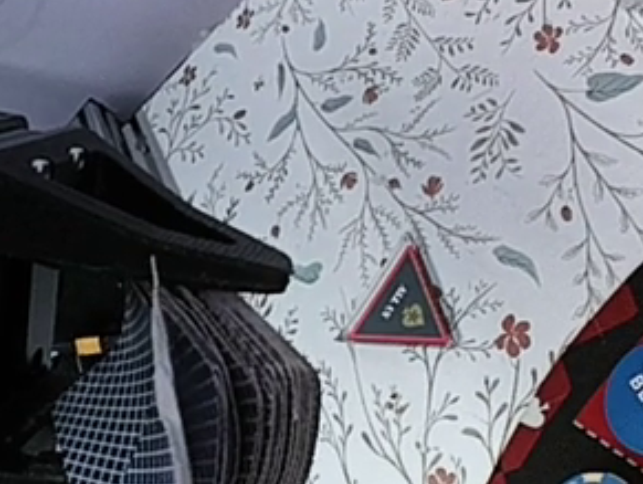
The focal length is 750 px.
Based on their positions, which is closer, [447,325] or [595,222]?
[595,222]

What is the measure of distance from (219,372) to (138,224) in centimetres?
4.8

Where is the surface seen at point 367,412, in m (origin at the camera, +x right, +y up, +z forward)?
(0.025, -0.087, 0.384)

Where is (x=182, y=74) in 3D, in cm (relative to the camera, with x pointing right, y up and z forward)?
(-10.9, 13.3, 57.9)

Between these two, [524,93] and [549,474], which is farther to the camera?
[524,93]

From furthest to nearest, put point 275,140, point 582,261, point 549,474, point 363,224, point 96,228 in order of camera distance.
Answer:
point 275,140
point 363,224
point 582,261
point 549,474
point 96,228

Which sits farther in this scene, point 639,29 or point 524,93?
point 524,93

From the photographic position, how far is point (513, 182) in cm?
38.0

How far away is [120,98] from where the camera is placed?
0.662 metres

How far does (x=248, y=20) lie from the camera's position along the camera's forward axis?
0.554 metres

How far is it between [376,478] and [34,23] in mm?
450

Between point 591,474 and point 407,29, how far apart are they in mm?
282

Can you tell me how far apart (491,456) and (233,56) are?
0.350 metres

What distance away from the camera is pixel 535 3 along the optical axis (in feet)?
1.331

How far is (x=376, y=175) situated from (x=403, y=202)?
0.088 feet

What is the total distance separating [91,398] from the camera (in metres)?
0.173

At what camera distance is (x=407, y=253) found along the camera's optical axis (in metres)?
0.402

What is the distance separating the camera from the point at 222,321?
0.497 feet

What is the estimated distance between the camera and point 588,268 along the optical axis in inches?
13.43

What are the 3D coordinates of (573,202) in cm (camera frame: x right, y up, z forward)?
(12.4, 1.8, 35.7)

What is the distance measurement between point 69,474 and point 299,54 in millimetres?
386

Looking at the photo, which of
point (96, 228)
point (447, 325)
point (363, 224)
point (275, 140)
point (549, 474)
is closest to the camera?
point (96, 228)

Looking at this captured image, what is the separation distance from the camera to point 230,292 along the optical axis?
0.173m
